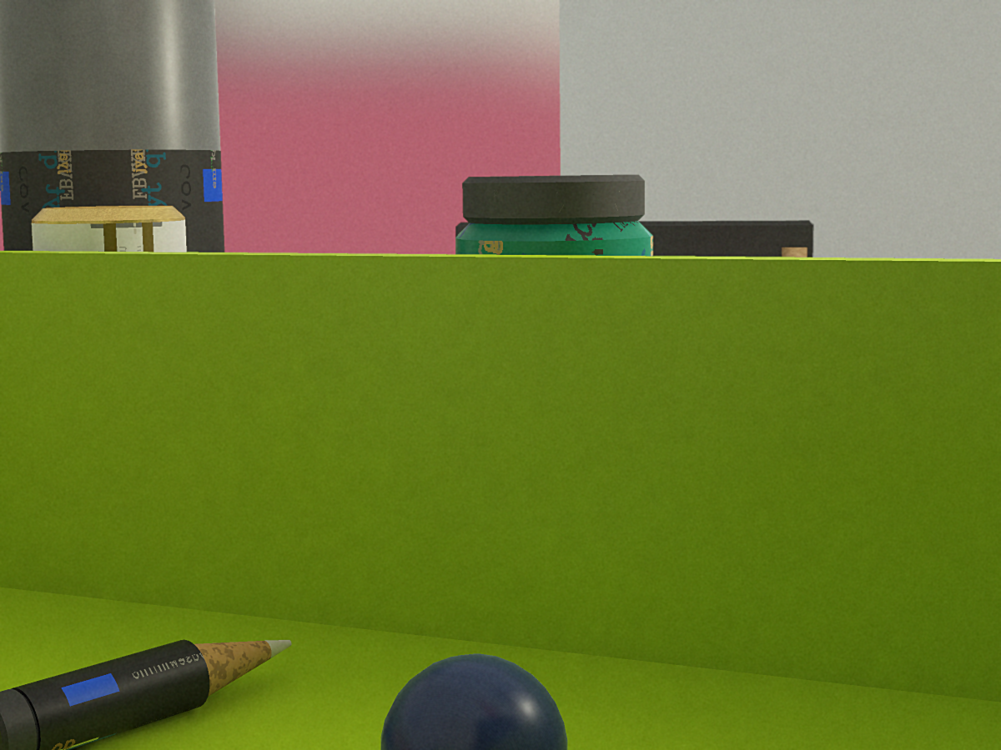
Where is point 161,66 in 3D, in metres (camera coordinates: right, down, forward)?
(-0.130, -0.119, 0.557)

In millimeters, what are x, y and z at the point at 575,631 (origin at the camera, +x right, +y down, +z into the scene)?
(22, 76, 429)

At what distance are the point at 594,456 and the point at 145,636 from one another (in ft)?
0.500

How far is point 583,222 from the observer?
1.487 ft

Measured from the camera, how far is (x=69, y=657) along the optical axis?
16.99 inches

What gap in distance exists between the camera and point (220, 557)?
472 millimetres

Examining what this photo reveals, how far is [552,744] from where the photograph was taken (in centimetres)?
29.8

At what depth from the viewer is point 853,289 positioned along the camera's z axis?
38.6cm

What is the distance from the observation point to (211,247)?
0.586 m

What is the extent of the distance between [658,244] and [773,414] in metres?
1.299

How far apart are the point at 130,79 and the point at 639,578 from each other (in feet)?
0.924

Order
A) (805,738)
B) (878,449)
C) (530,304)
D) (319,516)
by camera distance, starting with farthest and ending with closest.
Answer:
(319,516) → (530,304) → (878,449) → (805,738)

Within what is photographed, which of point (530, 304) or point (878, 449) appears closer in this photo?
point (878, 449)

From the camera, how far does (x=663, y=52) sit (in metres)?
5.188

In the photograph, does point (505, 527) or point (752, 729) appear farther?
point (505, 527)

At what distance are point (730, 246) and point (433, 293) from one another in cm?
126.9

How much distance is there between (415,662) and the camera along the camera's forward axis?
0.424 metres

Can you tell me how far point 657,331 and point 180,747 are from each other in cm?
16.9

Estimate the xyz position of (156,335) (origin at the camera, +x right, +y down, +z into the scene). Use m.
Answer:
(-0.111, -0.013, 0.470)

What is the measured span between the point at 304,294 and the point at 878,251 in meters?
4.104

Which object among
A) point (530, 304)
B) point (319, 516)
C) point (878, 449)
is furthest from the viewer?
point (319, 516)

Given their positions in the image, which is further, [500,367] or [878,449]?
[500,367]

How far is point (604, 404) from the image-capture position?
41.6 cm
